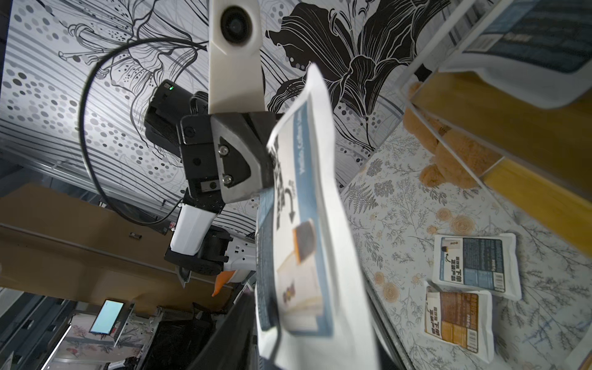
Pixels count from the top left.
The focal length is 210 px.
Input: Which is farther out, point [499, 213] or point [204, 144]? Reply in plain English.
Output: Point [499, 213] is the more distant one.
Input: Give me the range from the camera to point [529, 237]. A rough figure will do. Reply in plain English.
Output: Estimated at 34 centimetres.
Input: Checking: how far is point [129, 99] from my camera right now? A rough figure will do. Reply in plain English.
Output: It's 57 centimetres away.
